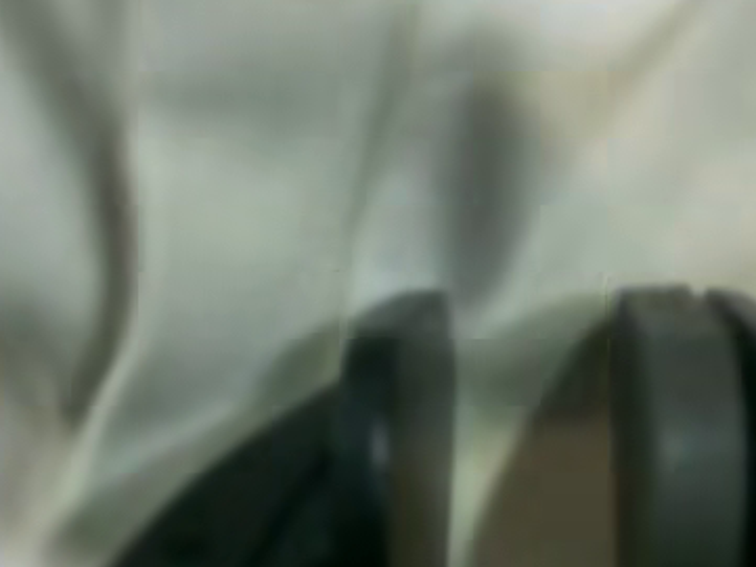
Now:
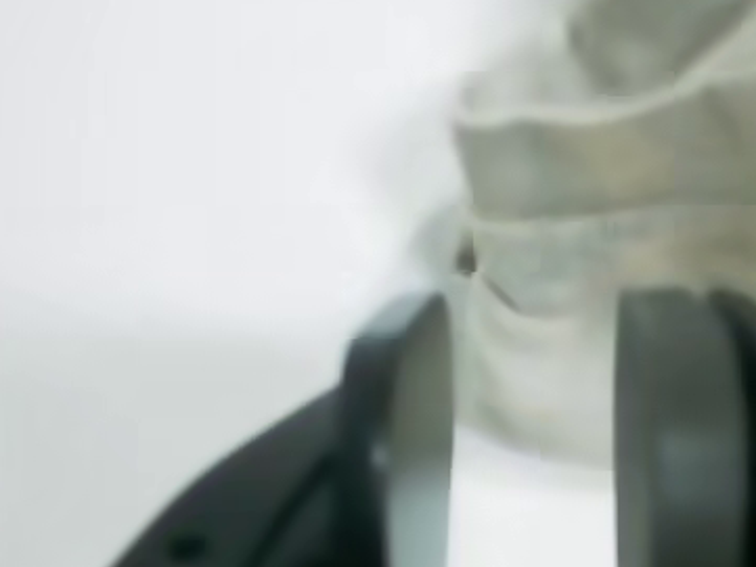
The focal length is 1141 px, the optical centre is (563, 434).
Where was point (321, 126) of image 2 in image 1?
out of view
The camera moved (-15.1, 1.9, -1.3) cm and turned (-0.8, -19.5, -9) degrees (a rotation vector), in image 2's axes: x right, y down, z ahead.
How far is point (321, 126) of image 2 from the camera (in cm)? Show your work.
In image 1: out of view, so can't triangulate
Depth by eye ≈ 24.4 cm
